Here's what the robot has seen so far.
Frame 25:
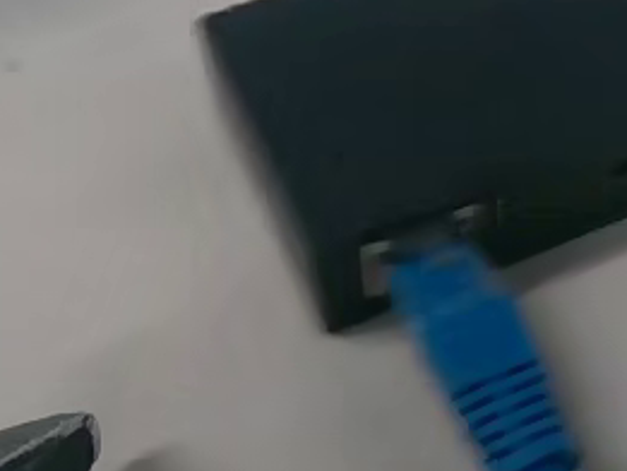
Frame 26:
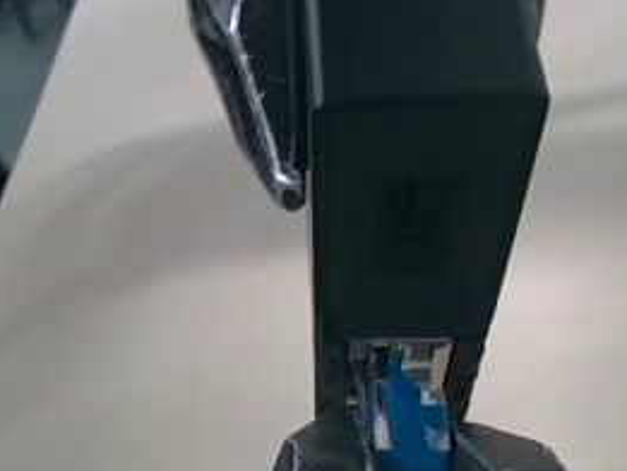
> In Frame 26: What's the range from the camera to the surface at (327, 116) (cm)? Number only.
7.8
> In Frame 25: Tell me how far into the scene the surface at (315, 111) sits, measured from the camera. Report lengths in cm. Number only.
11.7
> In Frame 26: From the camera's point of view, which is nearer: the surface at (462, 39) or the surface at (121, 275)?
surface at (462, 39)
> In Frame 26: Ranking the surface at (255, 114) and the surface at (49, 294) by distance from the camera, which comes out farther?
surface at (49, 294)
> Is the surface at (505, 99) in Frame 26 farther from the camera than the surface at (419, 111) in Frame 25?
no
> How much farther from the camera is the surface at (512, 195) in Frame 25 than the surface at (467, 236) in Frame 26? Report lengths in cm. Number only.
2.3
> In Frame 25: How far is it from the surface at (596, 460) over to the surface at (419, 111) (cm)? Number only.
4.5
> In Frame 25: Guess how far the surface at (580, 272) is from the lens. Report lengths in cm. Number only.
11.7
